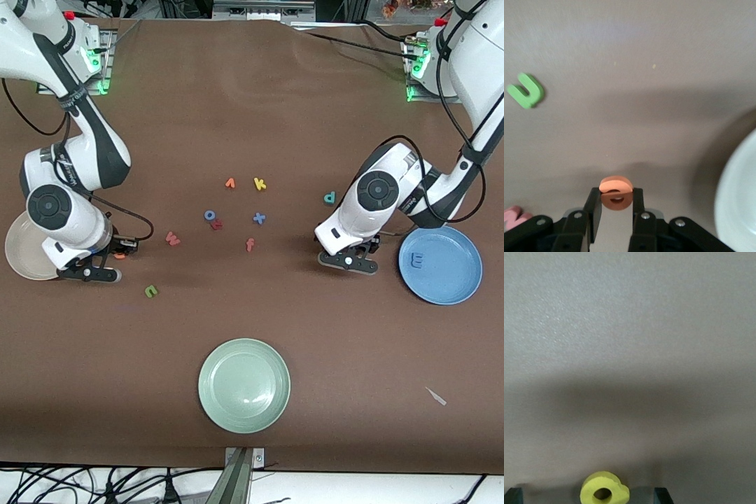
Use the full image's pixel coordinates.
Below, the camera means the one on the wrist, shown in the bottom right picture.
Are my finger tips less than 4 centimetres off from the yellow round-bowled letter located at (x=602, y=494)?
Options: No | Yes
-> Yes
